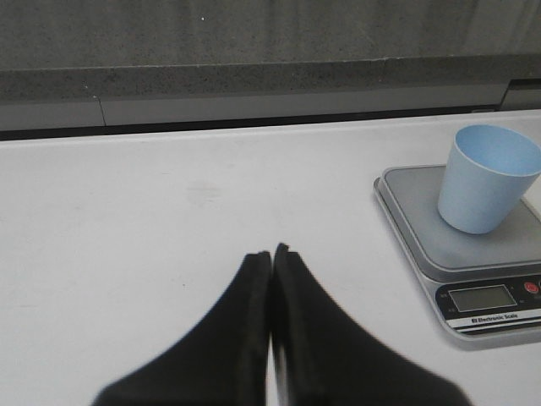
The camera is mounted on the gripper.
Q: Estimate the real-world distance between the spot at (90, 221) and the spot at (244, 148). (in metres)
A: Just about 0.208 m.
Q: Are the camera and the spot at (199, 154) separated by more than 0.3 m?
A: yes
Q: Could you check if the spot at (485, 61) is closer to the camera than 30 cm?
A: no
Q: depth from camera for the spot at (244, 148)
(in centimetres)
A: It's about 54.7 cm away.
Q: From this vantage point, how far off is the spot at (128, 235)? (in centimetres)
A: About 42.4 cm.
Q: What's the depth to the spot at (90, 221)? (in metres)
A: It's 0.437 m away.
